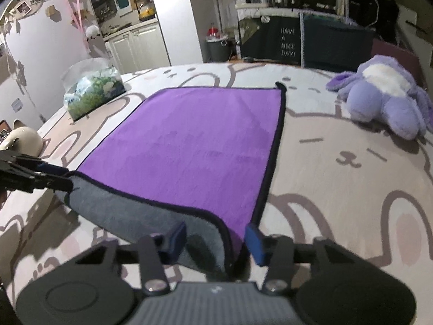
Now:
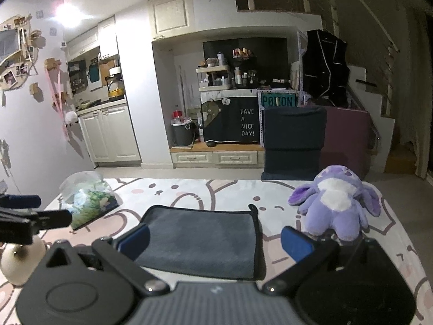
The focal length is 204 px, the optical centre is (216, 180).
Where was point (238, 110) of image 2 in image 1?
[279, 30]
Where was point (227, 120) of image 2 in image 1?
[267, 39]
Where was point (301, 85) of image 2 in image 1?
[347, 11]
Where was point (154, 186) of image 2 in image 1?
[169, 71]
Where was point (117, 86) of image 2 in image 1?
[148, 7]
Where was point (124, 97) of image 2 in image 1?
[155, 16]
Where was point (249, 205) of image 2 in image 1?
[276, 83]
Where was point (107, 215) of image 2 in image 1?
[112, 101]
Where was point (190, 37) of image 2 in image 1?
out of view
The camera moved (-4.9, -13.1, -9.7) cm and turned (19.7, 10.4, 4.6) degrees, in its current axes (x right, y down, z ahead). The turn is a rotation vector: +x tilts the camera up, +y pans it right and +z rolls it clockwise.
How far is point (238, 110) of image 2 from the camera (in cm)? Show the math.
Same point in image 1: (279, 30)
Lens distortion: too large to triangulate
Estimated depth ≈ 201.5 cm
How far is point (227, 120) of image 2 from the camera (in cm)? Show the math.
Same point in image 1: (267, 39)
Lens distortion: too large to triangulate
Estimated depth ≈ 209.9 cm
